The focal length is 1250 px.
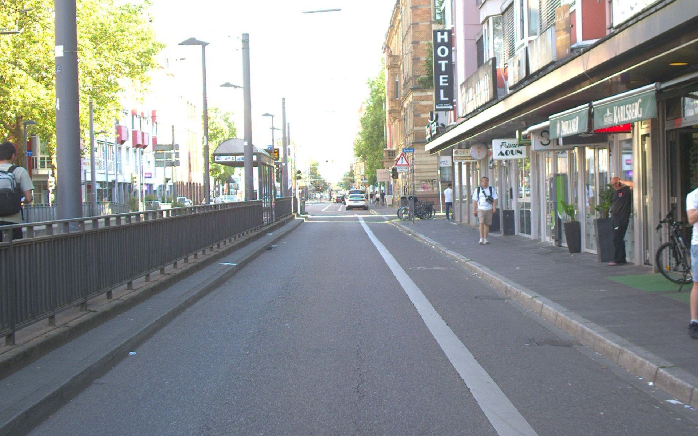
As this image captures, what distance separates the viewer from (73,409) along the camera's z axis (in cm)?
864

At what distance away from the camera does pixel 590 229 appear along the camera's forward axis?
1029 inches

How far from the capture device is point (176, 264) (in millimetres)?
18681

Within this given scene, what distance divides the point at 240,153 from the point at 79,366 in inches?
1293

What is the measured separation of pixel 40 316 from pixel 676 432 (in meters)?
5.49

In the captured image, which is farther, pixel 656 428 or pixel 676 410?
pixel 676 410

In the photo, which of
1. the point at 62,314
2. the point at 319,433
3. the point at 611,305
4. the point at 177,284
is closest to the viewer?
the point at 319,433

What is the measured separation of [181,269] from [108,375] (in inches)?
341

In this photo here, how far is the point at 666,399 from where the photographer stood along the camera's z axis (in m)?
9.29

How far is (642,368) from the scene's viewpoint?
1088 cm

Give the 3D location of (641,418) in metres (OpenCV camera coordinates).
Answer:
(2.00, 1.38, 8.47)

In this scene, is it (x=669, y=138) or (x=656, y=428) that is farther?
(x=669, y=138)

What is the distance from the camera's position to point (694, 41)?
14574mm

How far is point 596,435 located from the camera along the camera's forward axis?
25.8 feet

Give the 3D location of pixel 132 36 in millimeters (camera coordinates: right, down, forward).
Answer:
(-12866, -10595, 74796)

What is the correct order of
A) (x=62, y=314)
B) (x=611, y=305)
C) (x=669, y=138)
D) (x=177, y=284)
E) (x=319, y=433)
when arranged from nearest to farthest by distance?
(x=319, y=433) → (x=62, y=314) → (x=611, y=305) → (x=177, y=284) → (x=669, y=138)

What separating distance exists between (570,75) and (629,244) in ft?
10.4

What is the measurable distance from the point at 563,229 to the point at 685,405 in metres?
21.2

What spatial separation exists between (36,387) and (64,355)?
1627mm

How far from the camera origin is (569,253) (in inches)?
972

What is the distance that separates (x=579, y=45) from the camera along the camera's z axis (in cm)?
2193

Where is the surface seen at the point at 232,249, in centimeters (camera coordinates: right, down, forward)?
(-237, 74, 2598)

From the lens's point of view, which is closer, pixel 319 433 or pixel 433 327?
pixel 319 433
